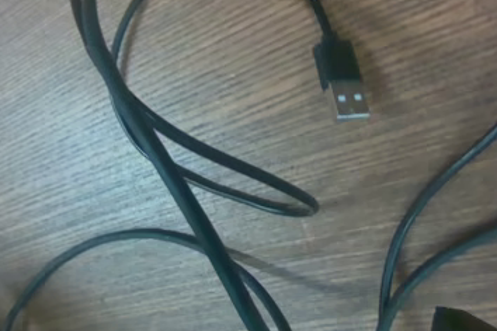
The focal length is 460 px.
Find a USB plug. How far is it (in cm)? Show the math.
Pixel: (334, 53)
Edges: (331, 38), (351, 119)
Size in pixels = sqrt((351 - 331)^2 + (119 - 38)^2) = 83 px
True size ≈ 3.0 cm
Depth = focal length * true size / size in pixels = 460 * 3.0 / 83 = 16.6 cm
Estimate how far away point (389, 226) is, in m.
0.164
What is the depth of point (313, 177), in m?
0.174
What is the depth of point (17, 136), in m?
0.241
